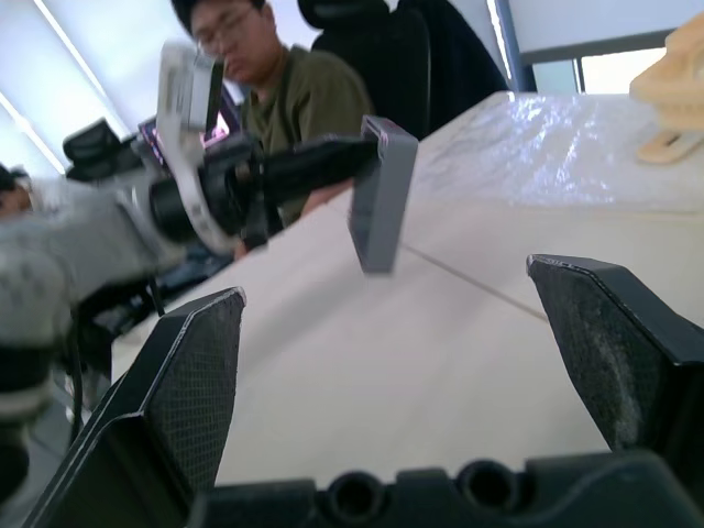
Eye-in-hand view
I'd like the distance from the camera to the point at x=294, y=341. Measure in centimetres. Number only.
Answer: 44.4
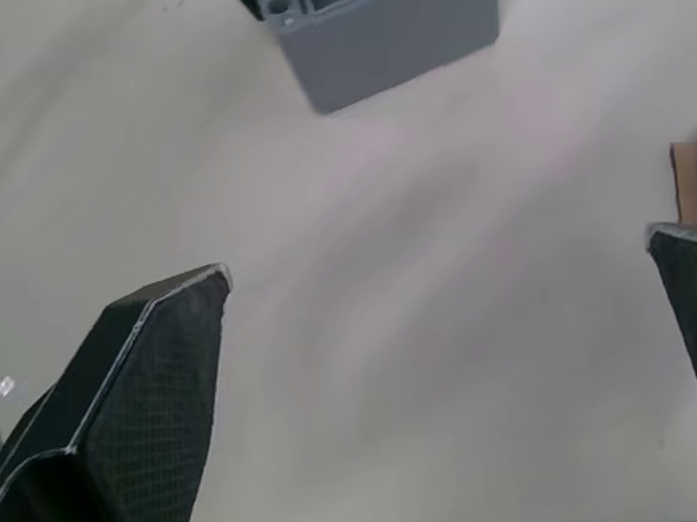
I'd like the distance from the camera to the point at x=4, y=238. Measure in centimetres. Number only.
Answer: 22.8
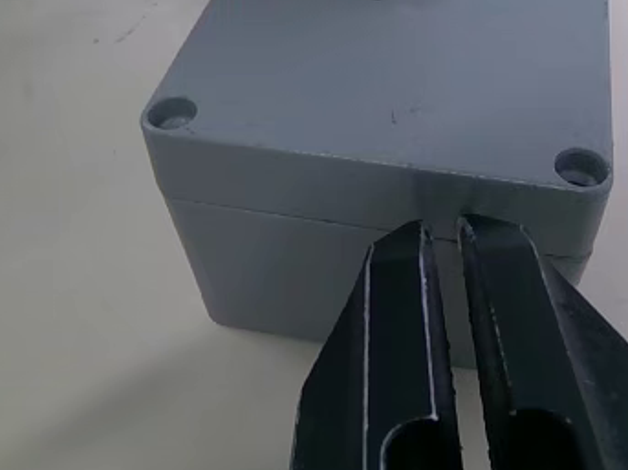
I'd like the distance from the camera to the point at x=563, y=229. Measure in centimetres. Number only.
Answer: 9.8
